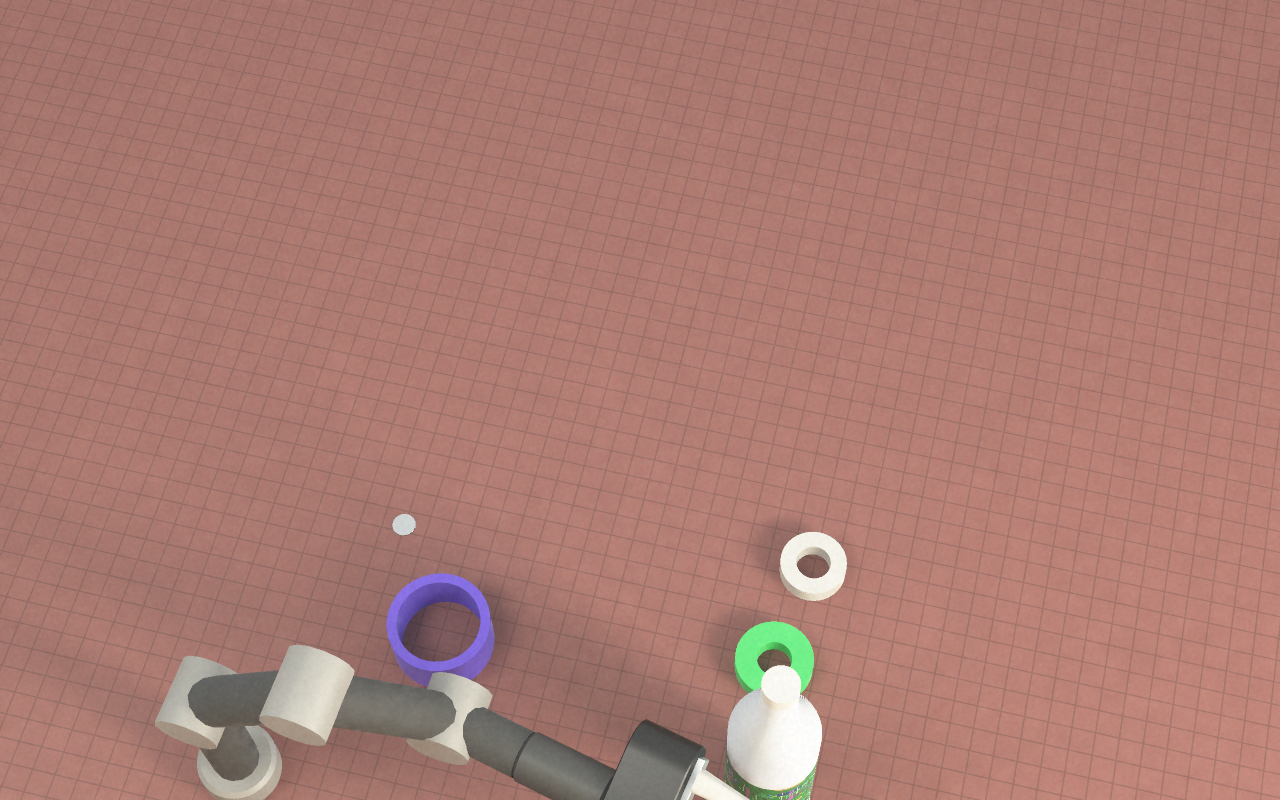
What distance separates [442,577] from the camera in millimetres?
1864

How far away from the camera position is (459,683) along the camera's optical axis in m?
1.661

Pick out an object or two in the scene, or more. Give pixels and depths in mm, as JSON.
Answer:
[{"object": "bottle", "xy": [773, 740], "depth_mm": 1605}]

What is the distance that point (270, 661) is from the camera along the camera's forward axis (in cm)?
188.1

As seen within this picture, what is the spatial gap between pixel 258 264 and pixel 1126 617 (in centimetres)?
91.9

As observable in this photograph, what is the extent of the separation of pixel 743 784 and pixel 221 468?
619 mm

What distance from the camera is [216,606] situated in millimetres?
1906

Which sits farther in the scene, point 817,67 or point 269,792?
point 817,67

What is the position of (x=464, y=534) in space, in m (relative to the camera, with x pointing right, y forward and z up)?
(-0.166, 1.935, -0.127)

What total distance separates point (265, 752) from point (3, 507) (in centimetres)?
37.8

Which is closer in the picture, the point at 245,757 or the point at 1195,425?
the point at 245,757

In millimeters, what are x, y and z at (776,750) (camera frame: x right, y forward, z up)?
(107, 1613, -276)

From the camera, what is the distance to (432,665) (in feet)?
5.990

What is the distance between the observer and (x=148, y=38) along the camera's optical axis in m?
2.204

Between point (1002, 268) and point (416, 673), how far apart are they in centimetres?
71.3

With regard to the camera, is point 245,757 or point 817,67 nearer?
point 245,757

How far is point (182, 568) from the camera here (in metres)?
1.924

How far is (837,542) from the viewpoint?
190.5 cm
